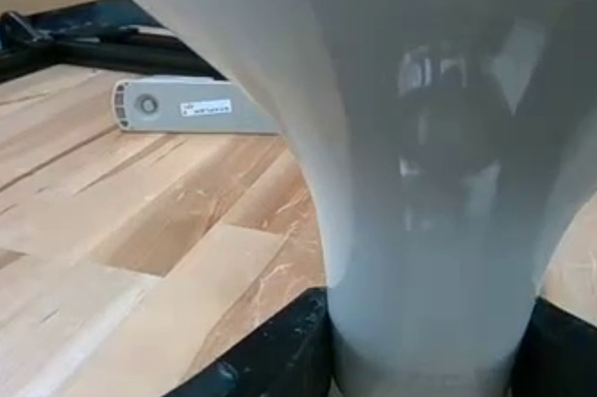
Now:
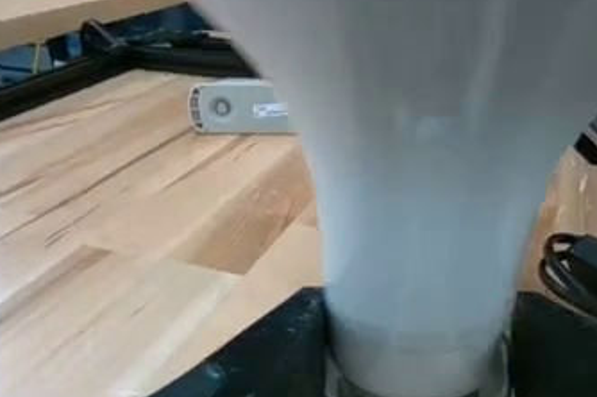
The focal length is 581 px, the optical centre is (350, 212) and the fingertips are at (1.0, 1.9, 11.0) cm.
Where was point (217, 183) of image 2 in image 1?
[140, 183]
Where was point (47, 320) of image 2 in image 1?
out of view
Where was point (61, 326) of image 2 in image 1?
out of view
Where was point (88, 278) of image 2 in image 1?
out of view
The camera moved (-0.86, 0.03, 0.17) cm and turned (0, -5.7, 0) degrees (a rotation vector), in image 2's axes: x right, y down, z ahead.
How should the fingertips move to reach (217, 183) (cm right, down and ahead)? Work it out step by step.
Match in image 1: (140, 183)
Lens distortion: small
Without the rotation = (140, 183) rotated by (0, 5.7, 0) degrees = (203, 184)
Parallax in x = 203 − 217 = -14 px
Pixels from centre = 203 − 350 = -147 px
Depth = (focal length × move right − pixels from centre × move ahead) ÷ parallax = (581 × (-0.86) − (-147) × 0.17) ÷ (-14) = (-499.66 − (-24.99)) ÷ (-14) = -474.67 ÷ (-14) = 33.9 cm
Right of the camera = (x − centre x) × depth ÷ focal length = (217 − 350) × 33.9 ÷ 581 = -7.8 cm
Down from the camera = (y − centre y) × depth ÷ focal length = (183 − 212) × 33.9 ÷ 581 = -1.7 cm
From the fingertips = (right, down, depth) − fingertips = (-7.8, -1.7, 33.9) − (1.0, 1.9, 11.0) = (-8.8, -3.6, 22.9) cm
Between the fingers? no
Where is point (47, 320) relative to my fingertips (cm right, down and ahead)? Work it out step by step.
Match in image 1: out of view, so can't triangulate
Depth by eye ≈ 23.3 cm
Right of the camera ≈ -12.3 cm
Down from the camera ≈ 4.4 cm
From the fingertips = (right, down, depth) − fingertips = (-12.3, 4.4, 23.3) − (1.0, 1.9, 11.0) = (-13.3, 2.5, 12.3) cm
Between the fingers? no
